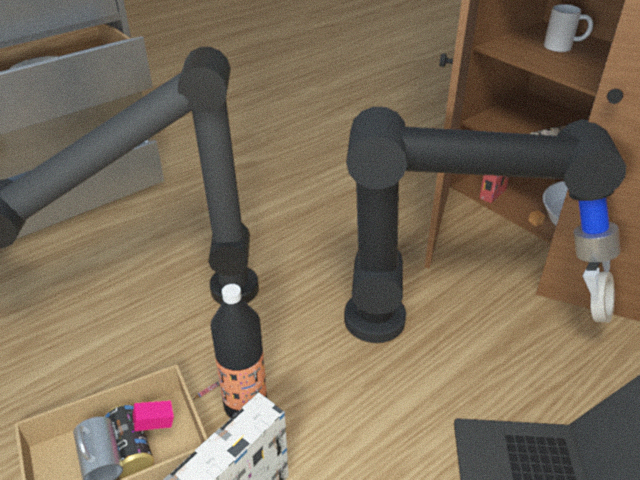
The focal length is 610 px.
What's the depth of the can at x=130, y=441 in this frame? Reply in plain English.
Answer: 42.6in.
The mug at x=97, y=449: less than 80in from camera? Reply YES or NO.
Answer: YES
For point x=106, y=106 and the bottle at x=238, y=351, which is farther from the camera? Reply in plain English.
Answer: Point x=106, y=106 is more distant.
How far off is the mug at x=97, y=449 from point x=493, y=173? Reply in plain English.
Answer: Looks like 33.2in.
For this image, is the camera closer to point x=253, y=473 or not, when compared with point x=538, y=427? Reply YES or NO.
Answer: YES
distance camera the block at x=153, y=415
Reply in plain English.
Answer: Maybe 43.5in.
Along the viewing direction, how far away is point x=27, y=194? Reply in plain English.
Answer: I'd say 43.0in.
